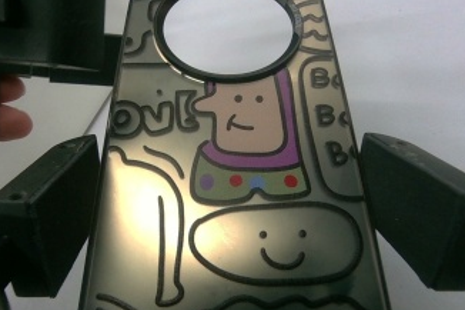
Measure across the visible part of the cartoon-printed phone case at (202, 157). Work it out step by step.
Actual size ~ 6.9 cm
Edge pixels: (104, 157), (355, 157)
Apparent size = 355 - 104 = 251 px
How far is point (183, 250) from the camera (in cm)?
7.5
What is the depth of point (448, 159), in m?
0.129
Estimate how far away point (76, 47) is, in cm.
7.6
